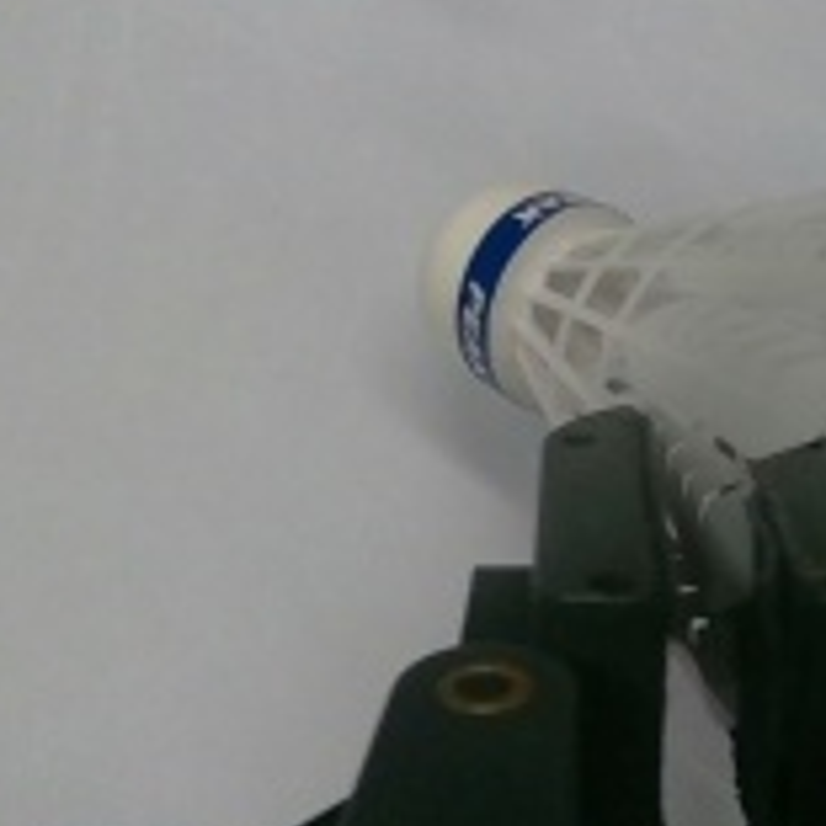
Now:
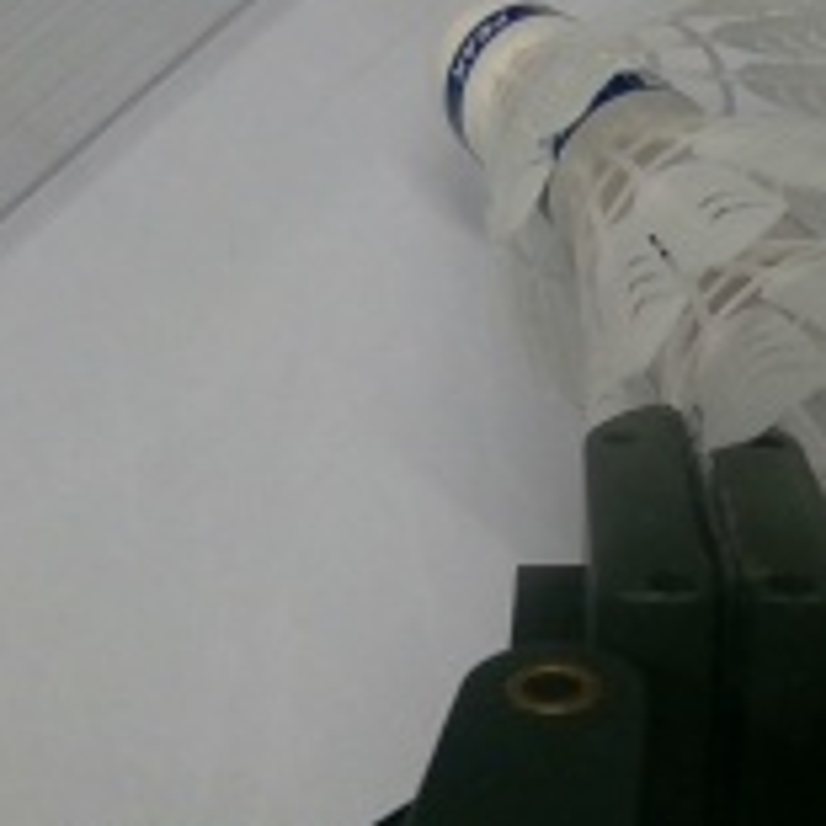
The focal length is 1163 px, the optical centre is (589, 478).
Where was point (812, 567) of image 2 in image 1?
on the gripper
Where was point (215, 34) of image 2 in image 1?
out of view
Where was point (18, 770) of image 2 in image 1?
out of view
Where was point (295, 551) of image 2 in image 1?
out of view
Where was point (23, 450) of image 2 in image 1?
out of view
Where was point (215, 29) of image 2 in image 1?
out of view
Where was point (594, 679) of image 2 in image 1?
on the gripper
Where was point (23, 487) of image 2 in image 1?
out of view
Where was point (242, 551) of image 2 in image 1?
out of view
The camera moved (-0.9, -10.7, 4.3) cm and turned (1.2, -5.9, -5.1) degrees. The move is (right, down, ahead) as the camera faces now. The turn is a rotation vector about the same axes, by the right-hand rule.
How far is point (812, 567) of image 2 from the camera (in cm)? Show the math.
In image 1: it moves with the camera, so can't triangulate
Estimated depth ≈ 8.3 cm
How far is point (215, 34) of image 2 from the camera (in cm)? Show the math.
In image 1: out of view, so can't triangulate
Estimated depth ≈ 22.7 cm
